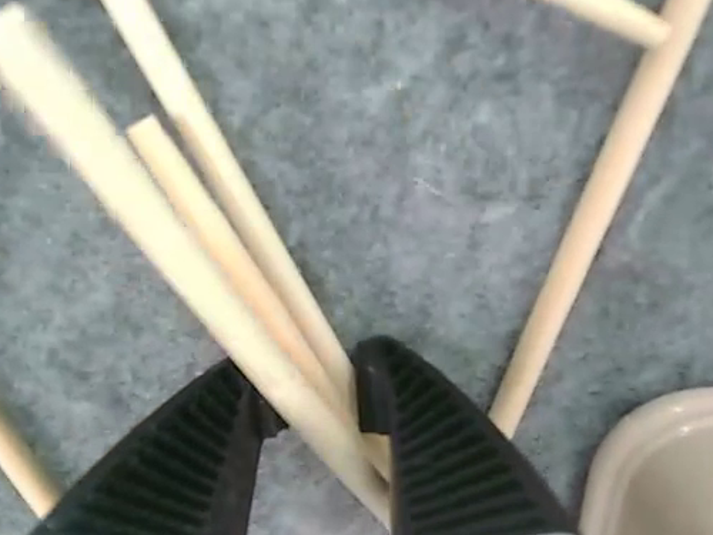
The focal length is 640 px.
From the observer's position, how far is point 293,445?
0.127 metres

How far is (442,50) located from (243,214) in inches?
1.61

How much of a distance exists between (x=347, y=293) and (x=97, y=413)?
0.053 m

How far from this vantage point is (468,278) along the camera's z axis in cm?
11.0

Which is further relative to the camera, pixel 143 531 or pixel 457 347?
pixel 457 347

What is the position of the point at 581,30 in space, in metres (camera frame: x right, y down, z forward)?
(0.033, -0.034, 0.093)

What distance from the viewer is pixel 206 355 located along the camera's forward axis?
118 mm

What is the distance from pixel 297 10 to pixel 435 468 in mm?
68

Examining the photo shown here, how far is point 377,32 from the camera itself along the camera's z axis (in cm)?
9.2

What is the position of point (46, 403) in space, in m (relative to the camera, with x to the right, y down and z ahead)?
(-0.058, 0.025, 0.122)

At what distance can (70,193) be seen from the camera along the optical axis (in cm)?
10.4

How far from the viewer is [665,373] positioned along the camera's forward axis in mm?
120

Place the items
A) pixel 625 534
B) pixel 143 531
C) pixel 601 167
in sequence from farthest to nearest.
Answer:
pixel 625 534 → pixel 601 167 → pixel 143 531

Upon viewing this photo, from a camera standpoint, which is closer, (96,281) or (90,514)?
(90,514)

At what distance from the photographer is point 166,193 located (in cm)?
10.4

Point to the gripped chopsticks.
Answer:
(131,187)

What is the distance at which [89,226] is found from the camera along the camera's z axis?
10.7 cm

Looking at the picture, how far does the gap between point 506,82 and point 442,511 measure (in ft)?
0.202
